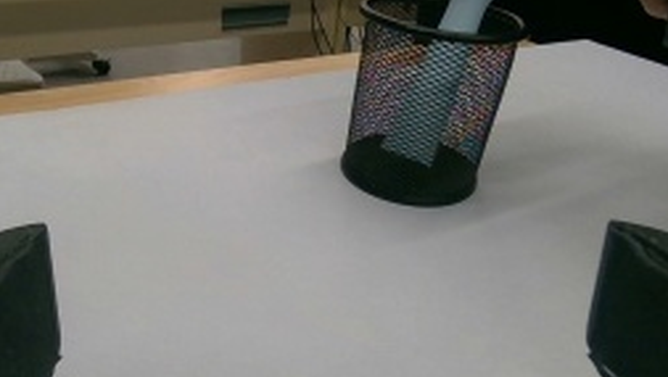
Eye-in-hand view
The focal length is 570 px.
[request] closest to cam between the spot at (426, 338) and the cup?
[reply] The spot at (426, 338).
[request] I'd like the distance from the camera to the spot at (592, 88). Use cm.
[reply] 55.7 centimetres.
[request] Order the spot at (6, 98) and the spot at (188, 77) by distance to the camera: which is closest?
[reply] The spot at (6, 98).
